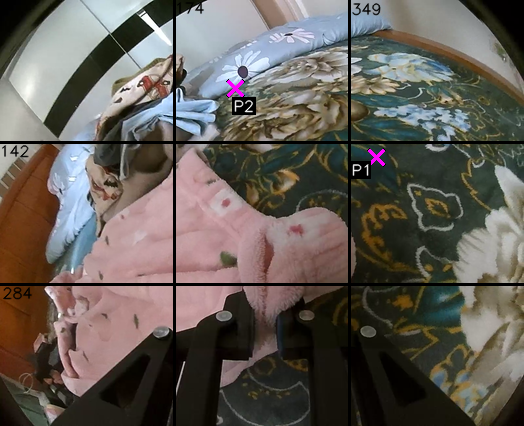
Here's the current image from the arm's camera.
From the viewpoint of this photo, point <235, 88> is 43.1 centimetres away.
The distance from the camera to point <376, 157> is 16.2 centimetres.
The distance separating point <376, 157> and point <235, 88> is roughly 43.0 centimetres.
